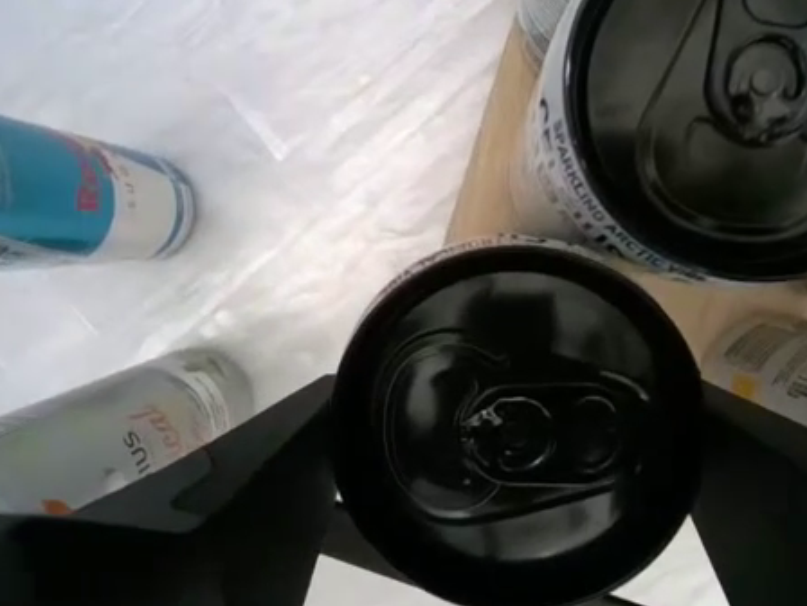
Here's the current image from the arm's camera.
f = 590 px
how far is the upright black-topped can located at column 516, row 415 away from the gripper tips
No need to be exact.
0.02 m
